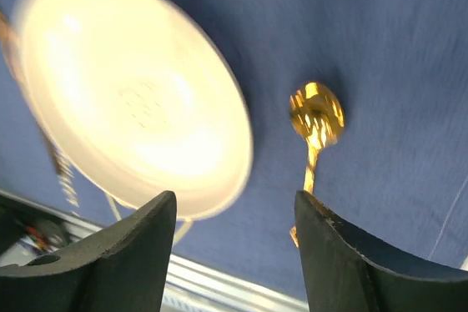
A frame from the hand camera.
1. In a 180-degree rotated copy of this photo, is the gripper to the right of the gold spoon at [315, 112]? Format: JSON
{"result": "yes"}
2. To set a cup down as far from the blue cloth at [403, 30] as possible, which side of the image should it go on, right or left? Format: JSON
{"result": "left"}
